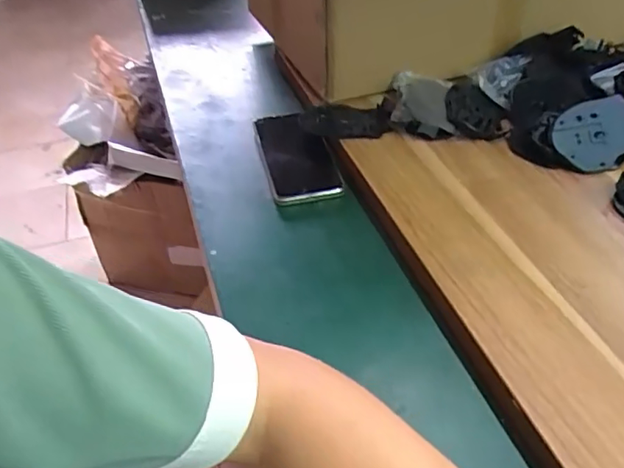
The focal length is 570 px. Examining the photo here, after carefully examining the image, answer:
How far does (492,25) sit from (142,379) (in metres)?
0.812

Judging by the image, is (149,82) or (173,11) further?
(149,82)

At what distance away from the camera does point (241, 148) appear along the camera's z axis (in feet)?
2.271

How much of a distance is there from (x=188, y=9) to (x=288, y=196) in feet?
2.079

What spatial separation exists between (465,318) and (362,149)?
0.240 meters

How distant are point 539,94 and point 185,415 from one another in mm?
600

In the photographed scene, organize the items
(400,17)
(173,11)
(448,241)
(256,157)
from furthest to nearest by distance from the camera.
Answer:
(173,11) → (400,17) → (256,157) → (448,241)

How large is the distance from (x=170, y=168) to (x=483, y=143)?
0.724 m

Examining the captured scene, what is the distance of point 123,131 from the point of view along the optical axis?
4.127 ft

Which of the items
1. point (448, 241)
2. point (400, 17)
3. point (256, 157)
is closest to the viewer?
point (448, 241)

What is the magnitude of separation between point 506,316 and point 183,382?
279 millimetres

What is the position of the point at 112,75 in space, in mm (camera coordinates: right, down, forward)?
(-481, -382, 1373)

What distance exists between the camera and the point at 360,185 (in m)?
0.592

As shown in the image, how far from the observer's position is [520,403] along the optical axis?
39.6 centimetres

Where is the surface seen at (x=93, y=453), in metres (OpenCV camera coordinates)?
(-0.102, 0.102, 0.266)

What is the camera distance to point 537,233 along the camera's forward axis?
0.532 m

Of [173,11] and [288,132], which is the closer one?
[288,132]

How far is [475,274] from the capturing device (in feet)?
1.602

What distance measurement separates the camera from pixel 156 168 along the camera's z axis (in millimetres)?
1170

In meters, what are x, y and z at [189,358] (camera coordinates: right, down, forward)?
(-0.062, 0.063, 0.287)

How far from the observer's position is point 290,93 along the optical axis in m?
0.759

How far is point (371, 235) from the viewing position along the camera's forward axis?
0.561m

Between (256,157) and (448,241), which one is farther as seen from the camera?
(256,157)
